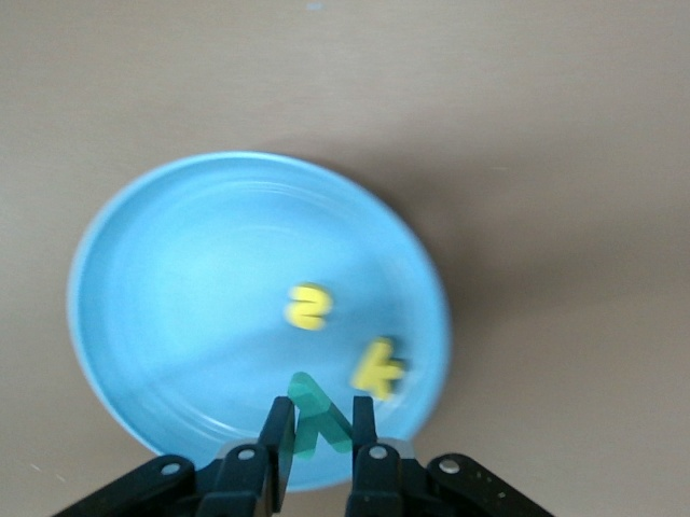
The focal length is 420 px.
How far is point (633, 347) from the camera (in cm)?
23.4
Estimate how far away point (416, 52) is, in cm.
19.5
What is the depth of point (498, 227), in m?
0.218
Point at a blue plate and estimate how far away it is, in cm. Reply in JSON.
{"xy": [188, 266], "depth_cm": 22.8}
